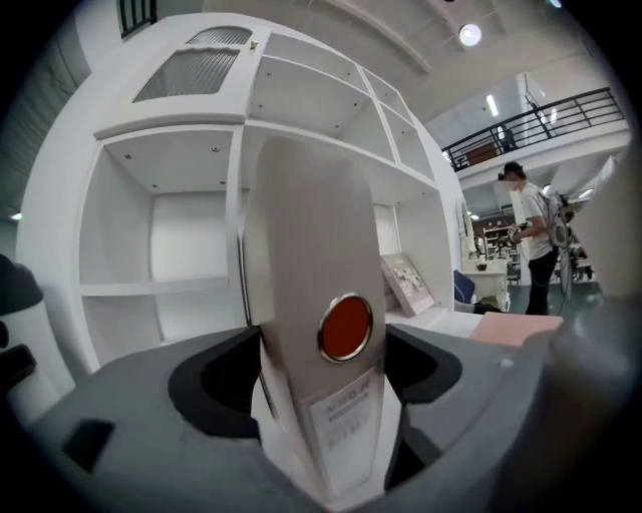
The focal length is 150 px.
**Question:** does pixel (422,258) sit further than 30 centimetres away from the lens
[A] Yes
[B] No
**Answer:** A

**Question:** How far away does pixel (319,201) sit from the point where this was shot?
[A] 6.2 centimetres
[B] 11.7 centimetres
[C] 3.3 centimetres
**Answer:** A

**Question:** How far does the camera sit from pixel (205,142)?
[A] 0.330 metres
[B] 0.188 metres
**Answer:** B

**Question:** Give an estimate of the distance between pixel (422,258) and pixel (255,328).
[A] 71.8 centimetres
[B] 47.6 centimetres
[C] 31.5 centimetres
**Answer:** A

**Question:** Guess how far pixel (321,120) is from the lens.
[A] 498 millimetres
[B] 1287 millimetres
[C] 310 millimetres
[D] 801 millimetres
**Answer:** A

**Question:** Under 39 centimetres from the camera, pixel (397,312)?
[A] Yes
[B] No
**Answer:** B

